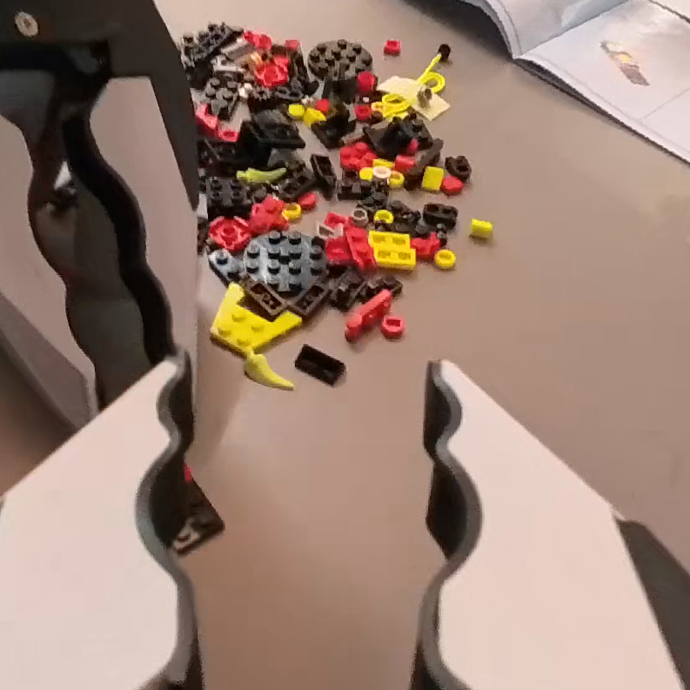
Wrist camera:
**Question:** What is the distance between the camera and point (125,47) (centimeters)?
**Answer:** about 21.3 centimeters

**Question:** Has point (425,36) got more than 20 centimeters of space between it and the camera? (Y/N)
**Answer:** Y

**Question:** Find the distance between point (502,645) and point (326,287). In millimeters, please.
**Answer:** about 199 millimeters

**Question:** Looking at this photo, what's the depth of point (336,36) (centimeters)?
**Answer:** about 38.5 centimeters

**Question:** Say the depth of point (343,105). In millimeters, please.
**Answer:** about 323 millimeters

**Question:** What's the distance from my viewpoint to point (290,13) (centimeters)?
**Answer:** about 39.6 centimeters

